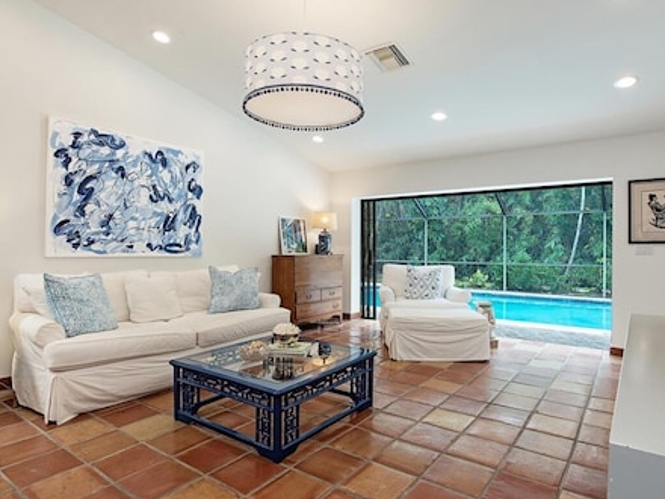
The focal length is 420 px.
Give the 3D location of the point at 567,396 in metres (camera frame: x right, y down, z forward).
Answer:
(1.87, 1.17, 3.21)

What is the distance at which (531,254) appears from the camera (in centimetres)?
766

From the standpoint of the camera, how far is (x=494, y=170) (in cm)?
522

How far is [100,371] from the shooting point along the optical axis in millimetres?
3119

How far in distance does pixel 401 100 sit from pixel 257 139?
7.19 ft

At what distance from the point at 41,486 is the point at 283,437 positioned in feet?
3.89

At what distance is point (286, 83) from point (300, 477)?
207 centimetres

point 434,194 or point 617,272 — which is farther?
point 434,194

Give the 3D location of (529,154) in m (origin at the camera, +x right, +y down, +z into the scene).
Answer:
(2.44, -1.16, 4.96)

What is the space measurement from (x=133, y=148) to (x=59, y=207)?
898 millimetres

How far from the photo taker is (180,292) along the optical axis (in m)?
4.44

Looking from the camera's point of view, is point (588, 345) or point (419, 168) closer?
point (588, 345)

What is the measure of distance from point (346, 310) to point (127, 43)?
458 cm

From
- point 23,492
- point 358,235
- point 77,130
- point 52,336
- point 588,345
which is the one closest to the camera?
point 23,492

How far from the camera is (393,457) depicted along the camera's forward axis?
2355 millimetres

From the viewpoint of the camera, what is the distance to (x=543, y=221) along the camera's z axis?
24.7ft

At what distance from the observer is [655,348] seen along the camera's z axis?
6.01 ft

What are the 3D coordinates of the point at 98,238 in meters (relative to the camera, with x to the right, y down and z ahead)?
(-2.20, -0.11, 4.10)

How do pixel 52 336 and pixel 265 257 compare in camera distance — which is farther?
pixel 265 257

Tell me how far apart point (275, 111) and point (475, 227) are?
20.1 feet

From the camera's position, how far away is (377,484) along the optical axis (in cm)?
210

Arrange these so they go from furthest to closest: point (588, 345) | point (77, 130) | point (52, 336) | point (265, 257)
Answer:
1. point (265, 257)
2. point (588, 345)
3. point (77, 130)
4. point (52, 336)

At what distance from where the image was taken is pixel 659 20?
2645mm
